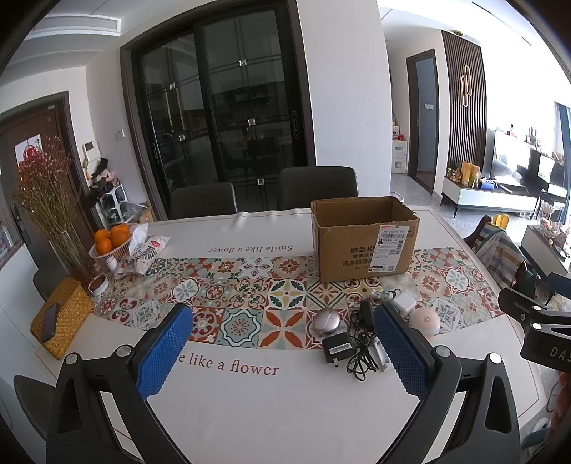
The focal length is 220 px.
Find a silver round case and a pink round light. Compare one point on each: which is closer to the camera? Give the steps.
Silver round case: at (326, 321), depth: about 39.3 cm
Pink round light: at (425, 320), depth: about 34.2 cm
Compare the depths: 34.2 < 39.3
Closer: pink round light
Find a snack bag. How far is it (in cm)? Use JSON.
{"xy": [143, 250], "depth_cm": 63.9}
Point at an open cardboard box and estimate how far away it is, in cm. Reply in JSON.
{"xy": [364, 237], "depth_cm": 44.3}
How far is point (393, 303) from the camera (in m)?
0.41
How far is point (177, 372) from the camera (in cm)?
34.5
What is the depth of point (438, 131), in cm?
203.6
